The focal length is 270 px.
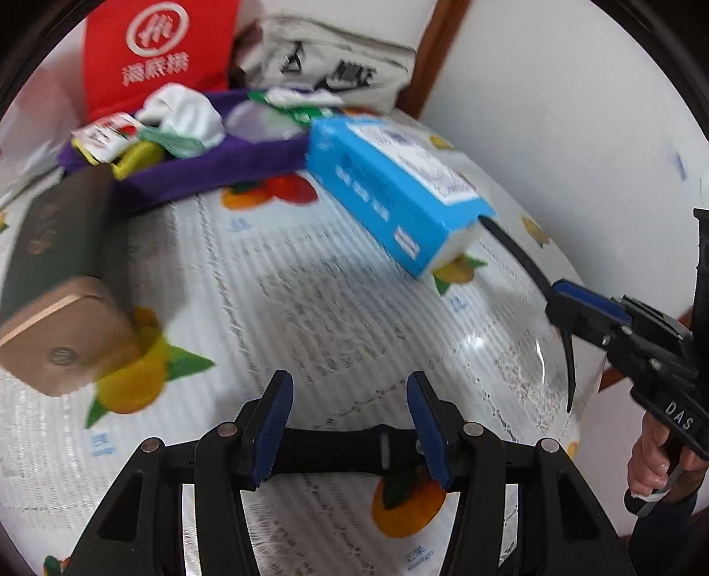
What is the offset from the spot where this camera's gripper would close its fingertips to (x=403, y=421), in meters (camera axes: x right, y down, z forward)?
(0.029, 0.027, 0.008)

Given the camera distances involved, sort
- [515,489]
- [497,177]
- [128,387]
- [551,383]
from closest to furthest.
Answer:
[128,387]
[515,489]
[551,383]
[497,177]

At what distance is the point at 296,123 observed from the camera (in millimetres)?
236

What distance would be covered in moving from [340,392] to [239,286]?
86 millimetres

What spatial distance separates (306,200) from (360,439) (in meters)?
0.18

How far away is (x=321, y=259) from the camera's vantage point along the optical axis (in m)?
0.18

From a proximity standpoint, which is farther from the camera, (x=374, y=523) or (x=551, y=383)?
(x=551, y=383)

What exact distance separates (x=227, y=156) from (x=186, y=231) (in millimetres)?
68

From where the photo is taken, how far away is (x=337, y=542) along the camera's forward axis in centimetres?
9.5

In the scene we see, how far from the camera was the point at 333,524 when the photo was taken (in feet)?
0.33

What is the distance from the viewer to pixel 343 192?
21.3cm

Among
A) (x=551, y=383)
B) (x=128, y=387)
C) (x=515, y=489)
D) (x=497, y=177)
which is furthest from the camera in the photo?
(x=497, y=177)

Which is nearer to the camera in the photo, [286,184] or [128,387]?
[128,387]

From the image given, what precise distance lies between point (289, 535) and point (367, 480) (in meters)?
0.05

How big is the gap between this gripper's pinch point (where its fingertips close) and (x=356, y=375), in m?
0.02

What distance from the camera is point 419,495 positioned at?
11.7 cm

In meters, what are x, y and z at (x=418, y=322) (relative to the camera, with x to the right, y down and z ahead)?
(0.046, 0.010, 0.178)

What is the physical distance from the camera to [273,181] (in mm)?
217

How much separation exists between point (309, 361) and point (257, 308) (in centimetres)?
4.3

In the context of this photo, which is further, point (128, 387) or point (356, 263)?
point (356, 263)

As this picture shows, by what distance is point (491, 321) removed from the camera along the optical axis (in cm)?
19.9

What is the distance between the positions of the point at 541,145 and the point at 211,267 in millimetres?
638

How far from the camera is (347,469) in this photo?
0.378ft

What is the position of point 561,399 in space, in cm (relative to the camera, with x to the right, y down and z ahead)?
(18.8, 8.1, 17.8)

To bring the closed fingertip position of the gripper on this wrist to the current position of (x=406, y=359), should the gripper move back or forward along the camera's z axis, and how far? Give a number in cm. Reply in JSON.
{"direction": "forward", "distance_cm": 2.9}

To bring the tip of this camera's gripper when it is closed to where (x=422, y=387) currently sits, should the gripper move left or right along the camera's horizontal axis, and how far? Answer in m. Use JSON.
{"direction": "right", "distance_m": 0.029}

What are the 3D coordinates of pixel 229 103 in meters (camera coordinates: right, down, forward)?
(-0.169, -0.287, 0.274)
